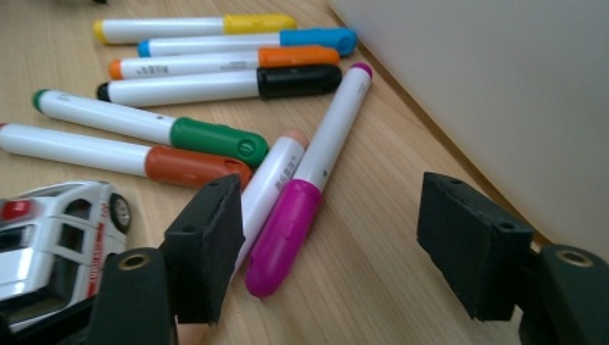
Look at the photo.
Input: 21 centimeters: is the magenta-capped marker at (309,178) farther than that from the camera? (Y/N)
Output: N.
Input: Distance of pixel (595,170) from the lens?
Output: Approximately 9.4 centimeters.
Input: Estimate depth: the white toy car at (49,237).
Output: Approximately 9.6 centimeters.
Input: what is distance of the peach-capped marker at (269,178) to the camera
Output: Approximately 13.3 centimeters.
Input: Find the distance between the peach-capped marker at (269,178) and the white toy car at (49,237).
Output: Approximately 7.6 centimeters.
Input: Depth estimate for pixel (497,105), please.
Output: Approximately 11.6 centimeters.
Input: Estimate depth: pixel (158,135).
Output: Approximately 15.1 centimeters.
